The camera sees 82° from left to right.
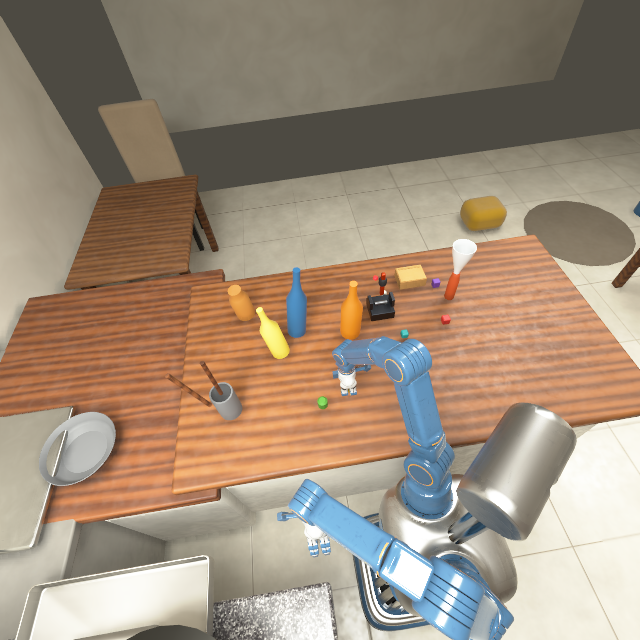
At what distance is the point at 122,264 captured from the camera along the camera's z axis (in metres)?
2.35

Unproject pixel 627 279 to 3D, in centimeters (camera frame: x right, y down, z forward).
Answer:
(234.5, -30.9, 281.5)

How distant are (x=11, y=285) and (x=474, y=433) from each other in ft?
7.73

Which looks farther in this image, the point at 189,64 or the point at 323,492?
the point at 189,64

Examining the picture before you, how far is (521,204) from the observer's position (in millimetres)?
3596

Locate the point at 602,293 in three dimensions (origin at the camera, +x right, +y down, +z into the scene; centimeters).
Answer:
(219.7, -20.6, 287.0)

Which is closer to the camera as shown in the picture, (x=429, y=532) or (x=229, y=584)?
(x=429, y=532)

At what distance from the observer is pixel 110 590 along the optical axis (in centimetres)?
114.9

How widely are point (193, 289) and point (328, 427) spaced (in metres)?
1.02

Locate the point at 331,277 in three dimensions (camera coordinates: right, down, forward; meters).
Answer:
(0.059, -0.218, 1.892)

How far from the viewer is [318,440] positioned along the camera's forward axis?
1.38m

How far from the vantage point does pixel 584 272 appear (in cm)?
301.3

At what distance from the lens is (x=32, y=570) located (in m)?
1.22

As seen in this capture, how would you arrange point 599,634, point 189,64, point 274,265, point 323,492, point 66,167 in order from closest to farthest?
point 323,492 < point 599,634 < point 66,167 < point 274,265 < point 189,64

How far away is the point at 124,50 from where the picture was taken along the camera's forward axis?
4.27m

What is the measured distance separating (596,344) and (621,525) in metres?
1.13

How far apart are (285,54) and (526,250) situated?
4181mm

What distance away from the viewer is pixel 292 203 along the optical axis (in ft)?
12.69

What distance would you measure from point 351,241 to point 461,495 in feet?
9.88

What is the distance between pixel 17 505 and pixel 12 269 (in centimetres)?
127.9

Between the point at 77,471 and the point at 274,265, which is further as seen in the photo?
the point at 274,265

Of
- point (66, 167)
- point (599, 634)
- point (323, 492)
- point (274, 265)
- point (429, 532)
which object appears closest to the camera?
point (323, 492)

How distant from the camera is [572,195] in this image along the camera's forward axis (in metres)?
3.63
